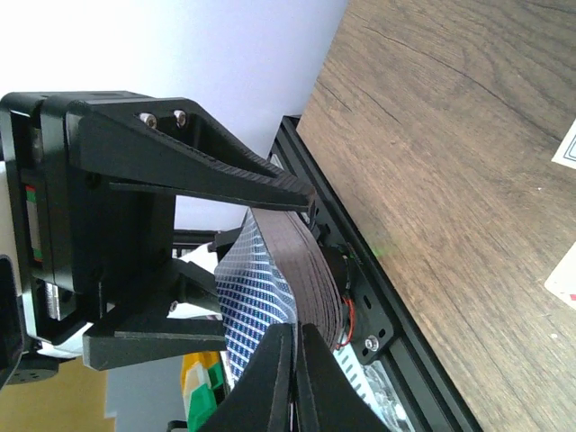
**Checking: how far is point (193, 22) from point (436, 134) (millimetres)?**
352 mm

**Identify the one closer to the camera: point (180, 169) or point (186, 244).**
Point (180, 169)

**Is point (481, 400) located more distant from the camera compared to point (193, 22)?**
No

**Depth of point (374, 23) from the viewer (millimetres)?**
394 mm

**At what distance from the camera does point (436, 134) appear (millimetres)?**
309 mm

